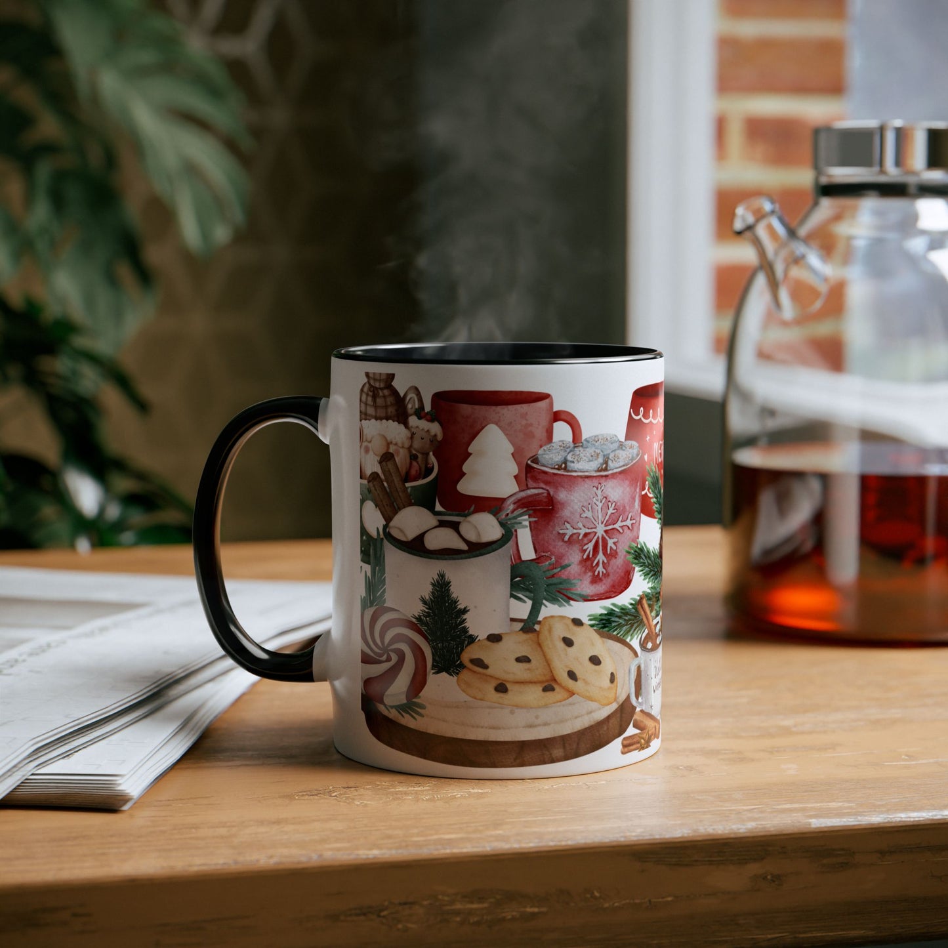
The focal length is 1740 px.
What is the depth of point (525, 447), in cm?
38.8
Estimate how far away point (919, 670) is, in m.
0.48
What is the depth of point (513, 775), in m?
0.39
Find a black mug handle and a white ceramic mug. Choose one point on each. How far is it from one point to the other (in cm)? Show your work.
Black mug handle: at (213, 541), depth: about 42.5 cm
White ceramic mug: at (456, 573), depth: about 39.2 cm
Gap in the image plane: about 6.0 cm
Depth gap = 42.5 - 39.2 = 3.3 cm
Distance = sqrt(gap in the image plane^2 + depth gap^2) = sqrt(6.0^2 + 3.3^2) = 6.8 cm
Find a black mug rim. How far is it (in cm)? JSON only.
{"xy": [495, 353], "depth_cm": 45.0}
